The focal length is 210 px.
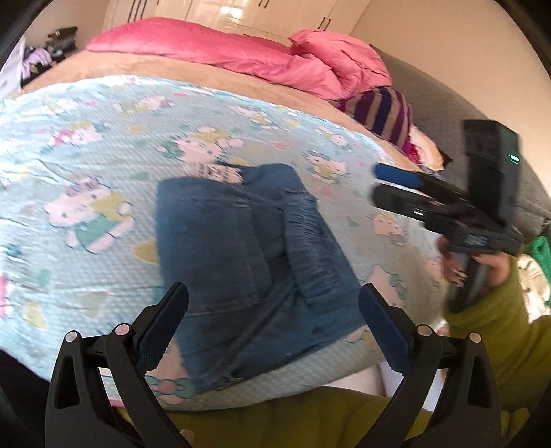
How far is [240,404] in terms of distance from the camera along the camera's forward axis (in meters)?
0.134

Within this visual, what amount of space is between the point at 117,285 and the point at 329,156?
1.425ft

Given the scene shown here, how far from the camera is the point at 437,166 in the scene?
90.7 cm

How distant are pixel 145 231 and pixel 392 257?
338 millimetres

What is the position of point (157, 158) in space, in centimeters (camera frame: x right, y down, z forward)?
(-15.6, -9.2, 24.5)

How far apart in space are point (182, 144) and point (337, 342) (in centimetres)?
32.7

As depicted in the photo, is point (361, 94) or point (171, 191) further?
point (361, 94)

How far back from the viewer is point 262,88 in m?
0.609

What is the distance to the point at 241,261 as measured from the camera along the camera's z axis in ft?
0.534

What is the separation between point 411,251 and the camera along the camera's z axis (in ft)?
1.085

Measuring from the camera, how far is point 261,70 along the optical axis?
2.219ft

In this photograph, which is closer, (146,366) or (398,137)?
(146,366)

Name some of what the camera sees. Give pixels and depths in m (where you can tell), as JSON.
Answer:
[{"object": "light blue sheet", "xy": [86, 144]}, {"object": "pink duvet", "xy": [241, 51], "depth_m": 0.639}]

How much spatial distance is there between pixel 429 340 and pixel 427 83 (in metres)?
1.729

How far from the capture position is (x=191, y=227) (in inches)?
6.35

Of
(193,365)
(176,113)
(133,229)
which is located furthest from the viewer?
(176,113)

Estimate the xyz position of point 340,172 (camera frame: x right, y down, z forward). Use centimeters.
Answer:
(13.4, -10.9, 40.2)

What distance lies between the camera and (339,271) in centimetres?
22.5
